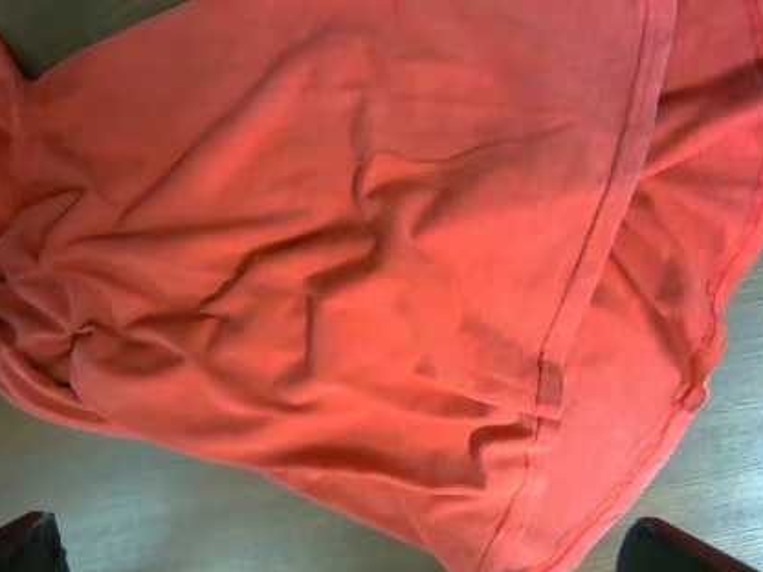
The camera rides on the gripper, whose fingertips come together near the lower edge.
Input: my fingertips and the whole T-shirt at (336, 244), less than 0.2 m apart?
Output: No.
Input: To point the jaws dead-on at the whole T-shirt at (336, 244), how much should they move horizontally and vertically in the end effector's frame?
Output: Left by 0.005 m, down by 0.037 m.
